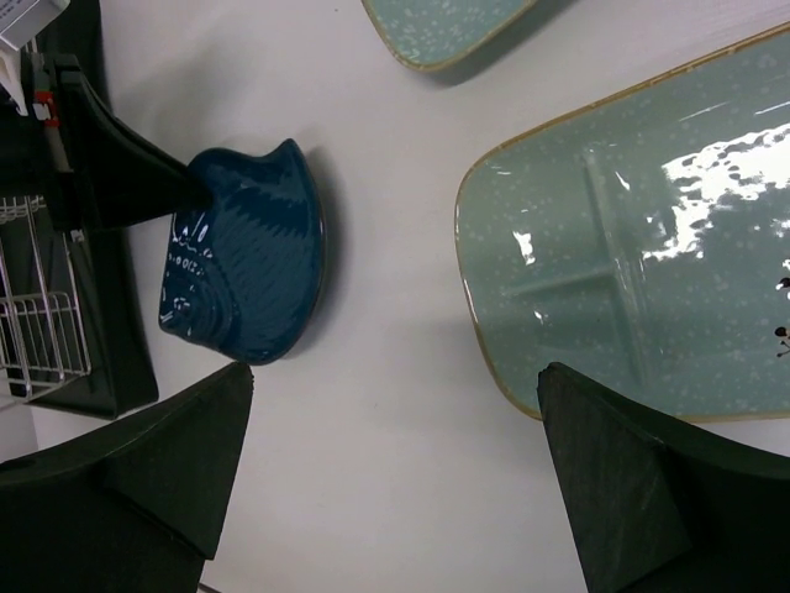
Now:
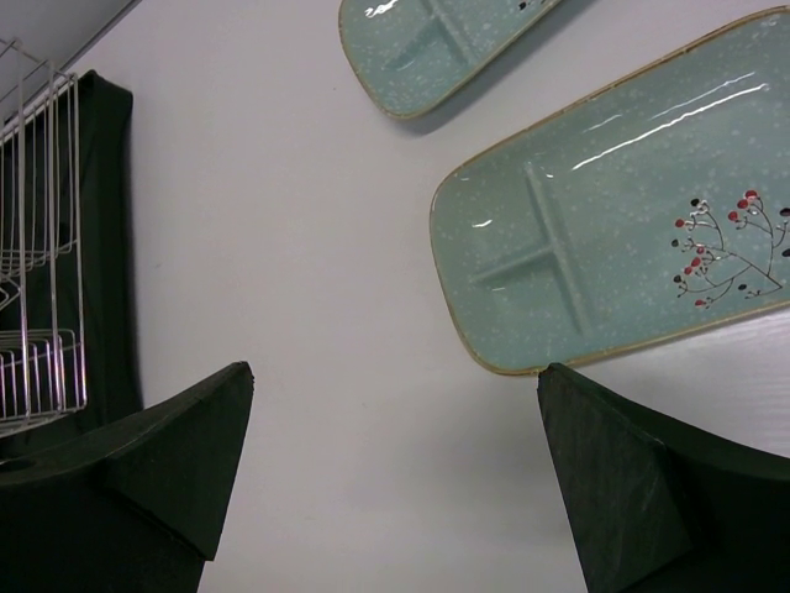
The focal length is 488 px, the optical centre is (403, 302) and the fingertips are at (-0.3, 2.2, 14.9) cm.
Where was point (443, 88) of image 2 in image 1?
[480, 26]
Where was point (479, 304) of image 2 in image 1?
[513, 324]
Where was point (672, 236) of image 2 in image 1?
[781, 273]
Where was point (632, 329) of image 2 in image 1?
[709, 390]
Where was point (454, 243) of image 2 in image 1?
[485, 245]
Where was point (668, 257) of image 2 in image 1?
[771, 301]
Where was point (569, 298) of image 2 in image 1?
[628, 333]
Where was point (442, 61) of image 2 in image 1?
out of view
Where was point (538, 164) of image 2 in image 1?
[604, 153]
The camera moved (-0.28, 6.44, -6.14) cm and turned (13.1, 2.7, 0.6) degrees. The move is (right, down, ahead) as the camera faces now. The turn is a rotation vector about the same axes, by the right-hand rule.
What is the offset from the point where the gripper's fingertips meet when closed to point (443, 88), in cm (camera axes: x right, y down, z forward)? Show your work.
Match in image 1: (480, 26)
Lens distortion: small
Corrected for the turn = (480, 26) rotated by (-13.1, -2.7, -0.6) degrees = (448, 159)
Parallax in y = 159 - 88 = 71 px
Pixels from centre = 159 - 302 = -143 px
Depth = (focal length * move down - pixels from centre * move ahead) / parallax = (488 * 6.44 - (-143) * (-6.14)) / 71 = (3142.72 - 878.02) / 71 = 2264.7 / 71 = 31.9 cm
Right of the camera ≈ 2.6 cm
Down from the camera ≈ -14.1 cm
From the fingertips = (right, down, depth) - fingertips = (2.6, -14.1, 31.9) - (-0.3, 2.2, 14.9) = (2.9, -16.3, 17.0) cm
Would closing now pinch that exact spot? no
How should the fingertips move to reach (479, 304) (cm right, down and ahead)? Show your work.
Match in image 1: (513, 324)
Lens distortion: small
Corrected for the turn = (513, 324) rotated by (-13.1, -2.7, -0.6) degrees = (493, 437)
Parallax in y = 437 - 304 = 133 px
Pixels from centre = 437 - 302 = 135 px
Depth = (focal length * move down - pixels from centre * move ahead) / parallax = (488 * 6.44 - 135 * (-6.14)) / 133 = (3142.72 - (-828.9)) / 133 = 3971.62 / 133 = 29.9 cm
Right of the camera = (x - centre x) * depth / focal length = (479 - 403) * 29.9 / 488 = 4.7 cm
Down from the camera = (y - centre y) * depth / focal length = (304 - 302) * 29.9 / 488 = 0.1 cm
From the fingertips = (right, down, depth) - fingertips = (4.7, 0.1, 29.9) - (-0.3, 2.2, 14.9) = (5.0, -2.1, 15.0) cm
Would closing now pinch that exact spot? no
